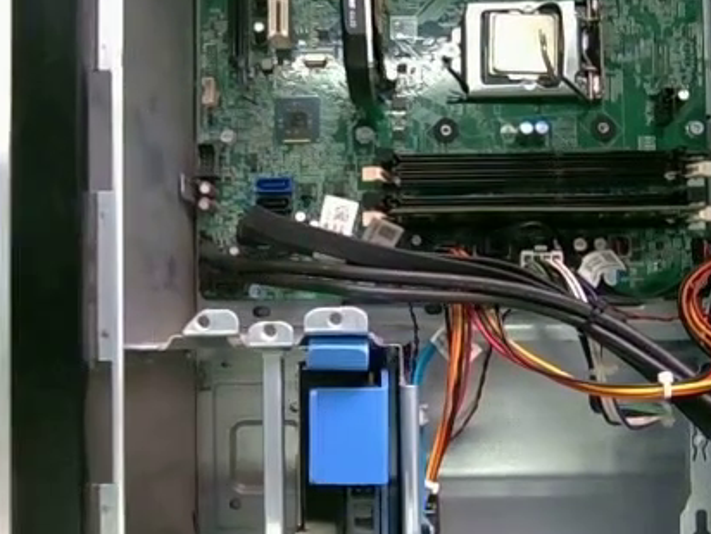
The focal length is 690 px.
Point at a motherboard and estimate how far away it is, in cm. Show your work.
Pixel: (434, 75)
Endpoints: (197, 99), (706, 99)
Apparent size = 706 - 197 = 509 px
Physical size: about 24.3 cm
Depth = focal length * physical size / apparent size = 690 * 24.3 / 509 = 32.9 cm
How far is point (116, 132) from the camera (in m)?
0.179
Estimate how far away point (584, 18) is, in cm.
32.2
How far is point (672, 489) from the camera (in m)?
0.333
